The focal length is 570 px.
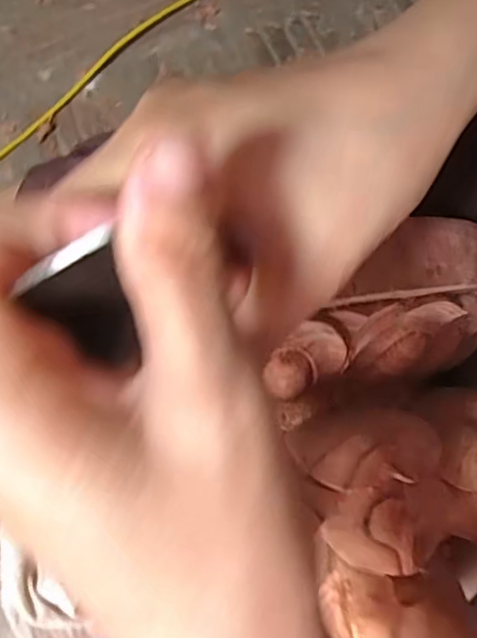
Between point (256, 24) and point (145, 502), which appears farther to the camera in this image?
point (256, 24)

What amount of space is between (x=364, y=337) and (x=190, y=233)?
0.132 m

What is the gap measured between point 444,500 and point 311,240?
12.8 centimetres

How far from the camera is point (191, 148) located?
0.105 metres

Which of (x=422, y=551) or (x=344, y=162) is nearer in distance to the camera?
(x=344, y=162)

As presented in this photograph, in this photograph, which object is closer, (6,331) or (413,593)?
(6,331)

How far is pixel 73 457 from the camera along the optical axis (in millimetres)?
101

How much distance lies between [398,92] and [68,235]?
88 millimetres

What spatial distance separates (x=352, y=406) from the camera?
241 mm

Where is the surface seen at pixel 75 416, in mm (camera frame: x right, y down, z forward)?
(-28, 16, 104)

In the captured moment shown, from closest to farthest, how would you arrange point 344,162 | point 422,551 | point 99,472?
point 99,472
point 344,162
point 422,551

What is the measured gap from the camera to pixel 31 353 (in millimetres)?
108

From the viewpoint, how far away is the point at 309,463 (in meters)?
0.214

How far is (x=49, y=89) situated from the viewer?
0.511m

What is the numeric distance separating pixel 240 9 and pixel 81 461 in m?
0.517

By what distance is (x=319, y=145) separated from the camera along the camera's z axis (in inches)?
5.33

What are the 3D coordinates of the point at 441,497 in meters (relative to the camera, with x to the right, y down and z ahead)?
(0.074, 0.064, 0.215)

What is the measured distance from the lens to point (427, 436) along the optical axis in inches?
8.67

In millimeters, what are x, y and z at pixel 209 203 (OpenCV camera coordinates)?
(-5, -22, 109)

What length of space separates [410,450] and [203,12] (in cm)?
45.9

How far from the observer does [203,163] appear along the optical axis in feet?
0.351

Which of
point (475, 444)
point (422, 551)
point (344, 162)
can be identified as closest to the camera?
point (344, 162)

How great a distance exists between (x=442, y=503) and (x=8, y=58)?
1.704 feet
